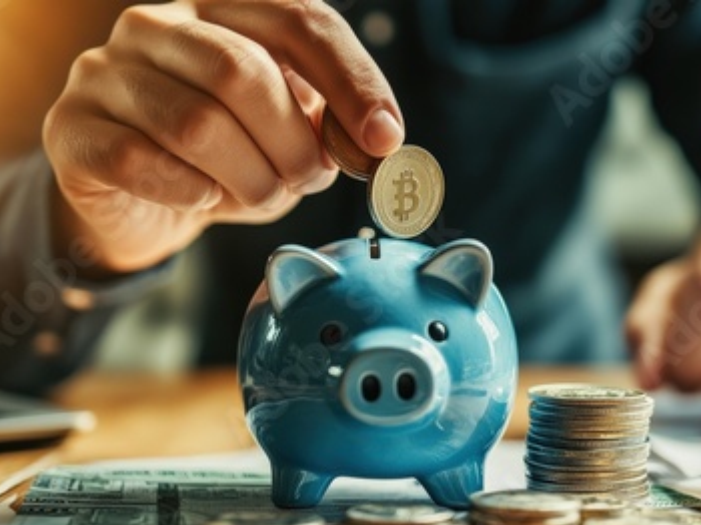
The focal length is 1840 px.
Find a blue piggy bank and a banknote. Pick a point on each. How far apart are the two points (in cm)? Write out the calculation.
Blue piggy bank: pixel (377, 367), depth ~ 56.3 cm
Banknote: pixel (159, 507), depth ~ 59.7 cm
Offset in the image plane ~ 8.5 cm
Depth offset = 59.7 - 56.3 = 3.4 cm
Straight-line distance = sqrt(offset in the image plane**2 + depth offset**2) = sqrt(8.5**2 + 3.4**2) = 9.2 cm
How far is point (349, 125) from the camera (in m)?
0.598
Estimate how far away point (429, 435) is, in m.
0.580
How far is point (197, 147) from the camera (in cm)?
61.6
